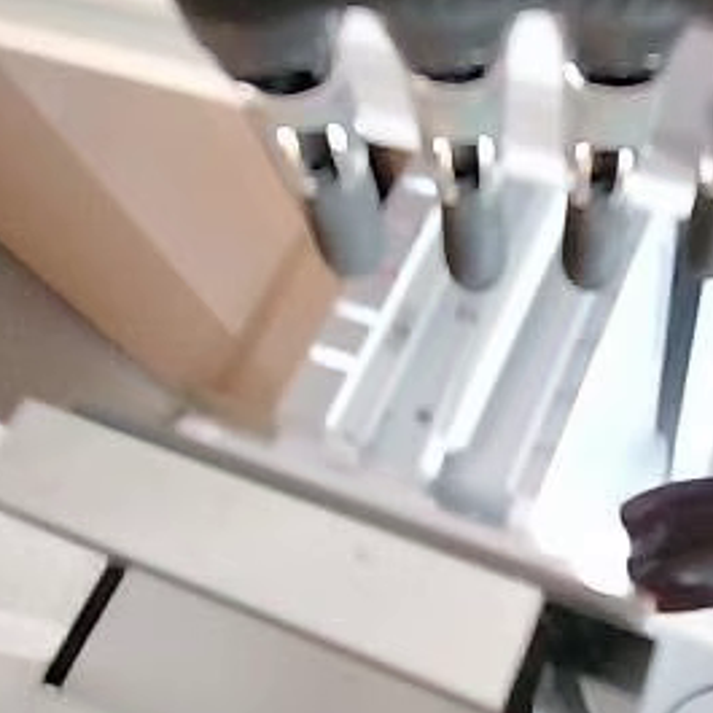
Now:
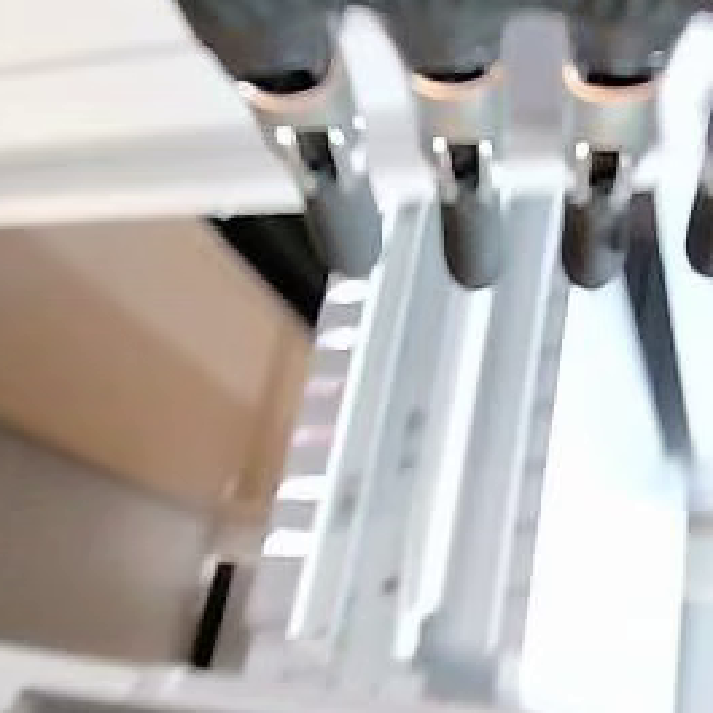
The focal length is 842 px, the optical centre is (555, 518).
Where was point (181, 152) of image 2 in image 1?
out of view
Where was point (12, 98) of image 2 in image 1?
out of view
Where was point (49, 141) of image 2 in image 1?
out of view
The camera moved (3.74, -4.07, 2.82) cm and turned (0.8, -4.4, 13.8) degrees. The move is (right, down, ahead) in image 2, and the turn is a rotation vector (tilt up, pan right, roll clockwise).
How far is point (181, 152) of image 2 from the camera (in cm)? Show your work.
Match in image 1: out of view, so can't triangulate
Estimated depth ~ 36.8 cm
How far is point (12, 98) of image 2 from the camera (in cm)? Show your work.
Match in image 1: out of view, so can't triangulate
Estimated depth ~ 36.1 cm
